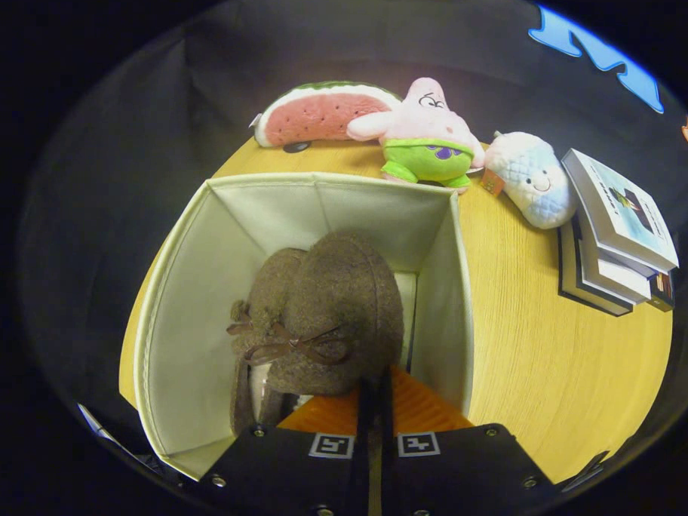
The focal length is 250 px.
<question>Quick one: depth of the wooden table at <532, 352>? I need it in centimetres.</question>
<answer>Looks like 22.2 centimetres.</answer>
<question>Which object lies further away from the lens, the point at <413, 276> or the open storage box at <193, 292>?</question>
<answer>It would be the point at <413, 276>.</answer>
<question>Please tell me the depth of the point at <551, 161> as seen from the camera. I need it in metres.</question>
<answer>The camera is 0.244 metres from the point at <551, 161>.</answer>
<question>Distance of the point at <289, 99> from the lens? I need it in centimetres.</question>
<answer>Estimated at 35.4 centimetres.</answer>
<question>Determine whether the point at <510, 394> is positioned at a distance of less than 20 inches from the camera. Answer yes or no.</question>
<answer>yes</answer>
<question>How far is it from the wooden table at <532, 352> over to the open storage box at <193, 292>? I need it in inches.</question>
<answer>It's about 14.8 inches.</answer>
